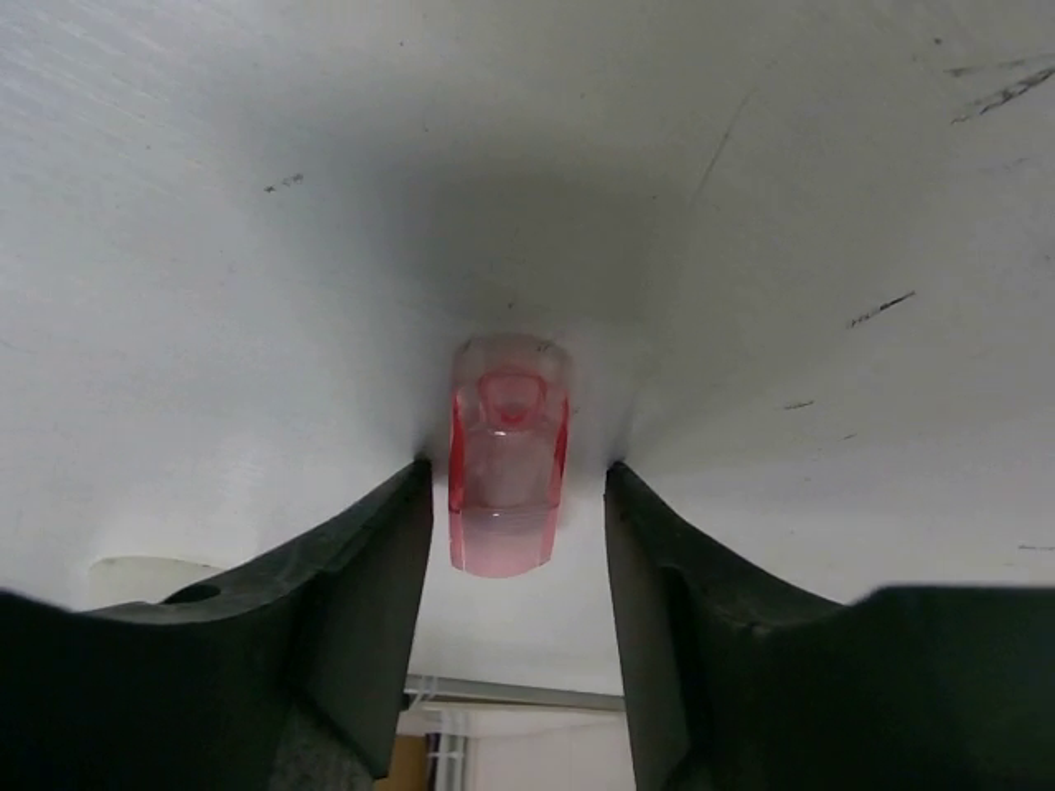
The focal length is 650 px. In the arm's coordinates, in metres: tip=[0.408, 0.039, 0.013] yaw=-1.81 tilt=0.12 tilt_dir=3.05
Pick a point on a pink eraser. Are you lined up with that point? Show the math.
Pink eraser: at (508, 478)
Going straight down, the gripper lands at: (516, 473)
Offset right in the image: about -0.001 m
Offset up in the image: about 0.028 m
Image right, in the arm's axes = (cos(yaw), sin(yaw)) = (cos(-1.81), sin(-1.81)) = (-0.237, -0.972)
Image up, in the arm's axes = (-sin(yaw), cos(yaw)) = (0.972, -0.237)
Move = offset right * image right + offset up * image up = -0.001 * (-0.237, -0.972) + 0.028 * (0.972, -0.237) = (0.027, -0.006) m
Goal = tip + move = (0.408, 0.039) + (0.027, -0.006) = (0.435, 0.033) m
Distance to move = sqrt(0.027^2 + (-0.006)^2) = 0.028 m
Lined up (within 0.02 m)? 0.028 >= 0.02, so no
